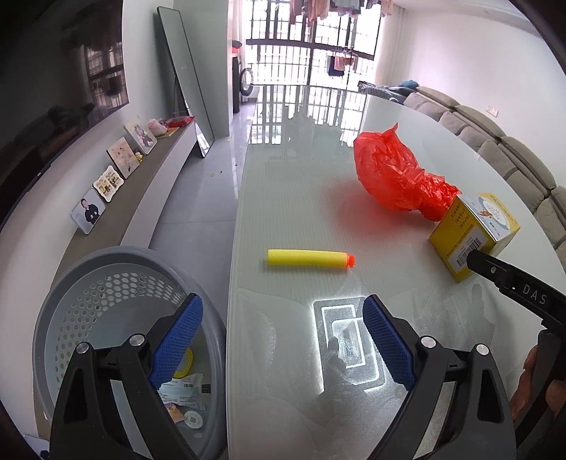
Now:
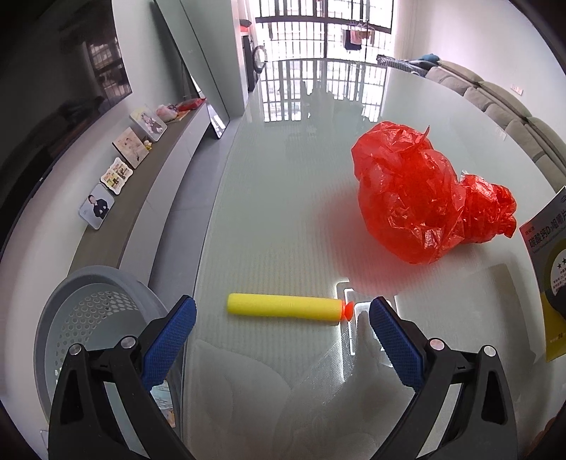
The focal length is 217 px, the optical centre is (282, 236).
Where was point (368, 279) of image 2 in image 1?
[362, 242]
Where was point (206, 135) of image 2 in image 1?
[191, 153]
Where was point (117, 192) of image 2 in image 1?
[108, 199]
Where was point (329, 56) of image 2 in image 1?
[312, 81]
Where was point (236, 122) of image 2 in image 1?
[221, 142]
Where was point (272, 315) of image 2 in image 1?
[299, 264]
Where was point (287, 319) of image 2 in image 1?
[309, 269]
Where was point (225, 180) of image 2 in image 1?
[245, 179]
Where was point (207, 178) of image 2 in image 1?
[192, 195]
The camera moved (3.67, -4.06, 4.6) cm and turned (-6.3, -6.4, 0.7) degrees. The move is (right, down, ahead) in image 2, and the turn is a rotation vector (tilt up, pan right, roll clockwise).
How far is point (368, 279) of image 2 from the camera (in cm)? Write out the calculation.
In image 1: (362, 242)
Lens distortion: too large to triangulate
Depth by eye ≈ 13.0 cm
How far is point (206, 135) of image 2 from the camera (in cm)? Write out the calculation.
In image 1: (191, 153)
Lens distortion: too large to triangulate
Depth by eye ≈ 164.9 cm
